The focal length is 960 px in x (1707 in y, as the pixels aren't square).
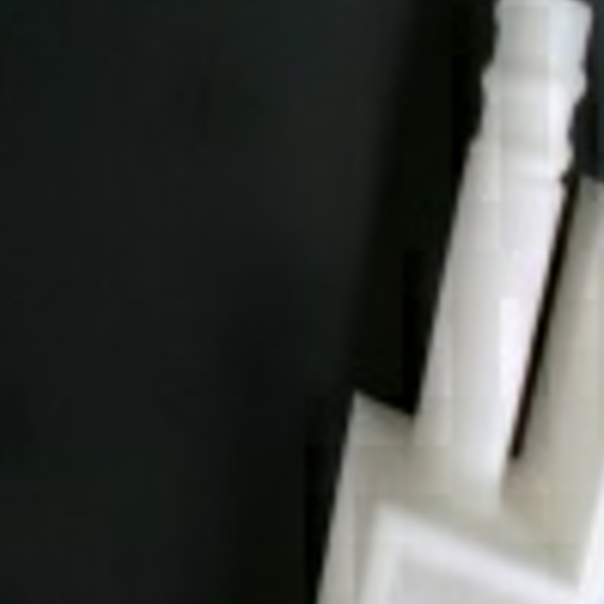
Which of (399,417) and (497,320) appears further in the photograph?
(399,417)

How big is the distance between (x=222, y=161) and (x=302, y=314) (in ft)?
0.067

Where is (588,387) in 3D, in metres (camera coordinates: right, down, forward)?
(0.044, 0.008, 0.155)

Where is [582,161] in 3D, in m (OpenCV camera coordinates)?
(0.047, -0.013, 0.169)

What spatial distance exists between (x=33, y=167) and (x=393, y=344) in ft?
0.211

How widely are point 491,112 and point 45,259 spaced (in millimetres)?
74

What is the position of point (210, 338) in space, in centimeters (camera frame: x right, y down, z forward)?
(-1.6, 0.4, 16.8)

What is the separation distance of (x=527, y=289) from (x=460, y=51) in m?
0.027

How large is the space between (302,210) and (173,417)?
31 millimetres

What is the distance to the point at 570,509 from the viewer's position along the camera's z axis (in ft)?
0.505

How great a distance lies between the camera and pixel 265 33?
16.1 centimetres

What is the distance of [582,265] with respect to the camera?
6.44 inches

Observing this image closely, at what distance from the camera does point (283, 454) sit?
172mm

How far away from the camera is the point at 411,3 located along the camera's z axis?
16.3cm

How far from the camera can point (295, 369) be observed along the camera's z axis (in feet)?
0.559

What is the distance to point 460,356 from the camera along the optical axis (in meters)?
0.154

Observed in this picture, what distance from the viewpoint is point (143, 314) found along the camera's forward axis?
166 millimetres

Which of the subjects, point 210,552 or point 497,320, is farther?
point 210,552

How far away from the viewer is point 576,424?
6.18 inches

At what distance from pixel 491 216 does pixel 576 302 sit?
0.023 metres

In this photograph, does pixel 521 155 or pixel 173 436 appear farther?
pixel 173 436
